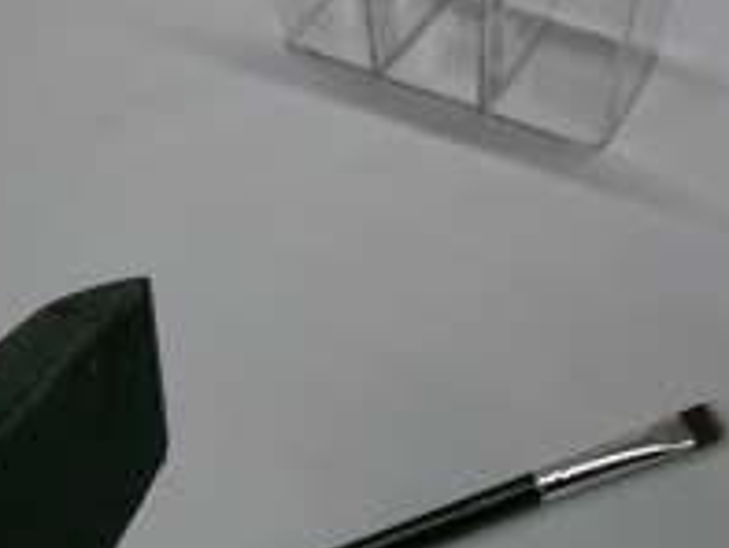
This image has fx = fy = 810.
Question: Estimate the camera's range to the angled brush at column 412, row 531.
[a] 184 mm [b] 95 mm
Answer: a

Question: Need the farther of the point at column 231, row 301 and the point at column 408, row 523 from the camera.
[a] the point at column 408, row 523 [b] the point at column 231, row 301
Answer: b

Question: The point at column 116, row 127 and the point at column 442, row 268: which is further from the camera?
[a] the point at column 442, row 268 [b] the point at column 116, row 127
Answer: b

